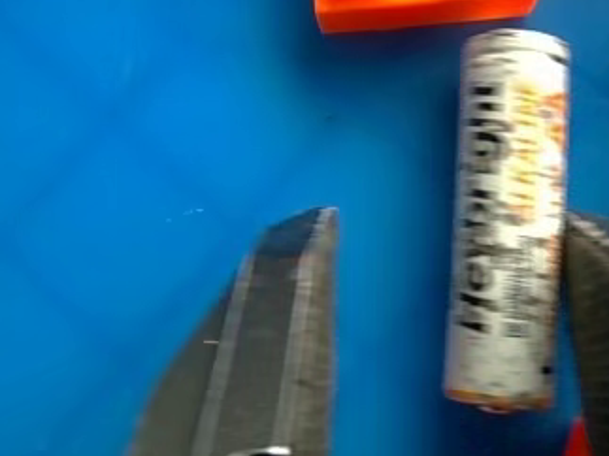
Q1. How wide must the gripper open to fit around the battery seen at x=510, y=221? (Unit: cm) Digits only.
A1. 1.4

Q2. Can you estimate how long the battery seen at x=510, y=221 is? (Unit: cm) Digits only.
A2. 4.9

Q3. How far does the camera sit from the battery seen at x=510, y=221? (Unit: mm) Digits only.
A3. 94

